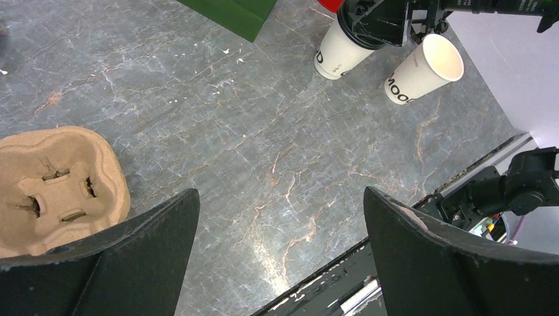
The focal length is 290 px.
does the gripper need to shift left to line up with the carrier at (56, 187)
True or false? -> true
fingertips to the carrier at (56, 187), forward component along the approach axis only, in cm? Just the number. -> 7.8
